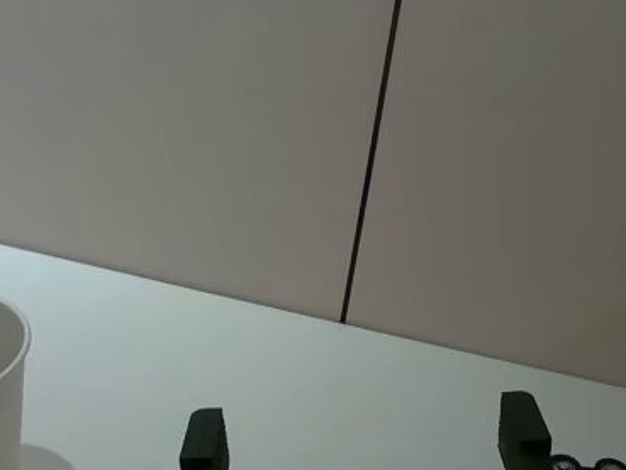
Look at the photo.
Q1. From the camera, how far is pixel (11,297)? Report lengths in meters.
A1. 0.515 m

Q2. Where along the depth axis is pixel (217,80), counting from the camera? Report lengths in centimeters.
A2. 46.8 cm

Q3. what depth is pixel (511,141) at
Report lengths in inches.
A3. 17.1 in

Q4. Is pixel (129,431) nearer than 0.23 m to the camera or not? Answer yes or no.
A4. no

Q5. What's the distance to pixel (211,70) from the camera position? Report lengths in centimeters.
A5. 46.7 cm

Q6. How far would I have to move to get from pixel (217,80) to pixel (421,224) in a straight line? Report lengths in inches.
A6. 6.9 in

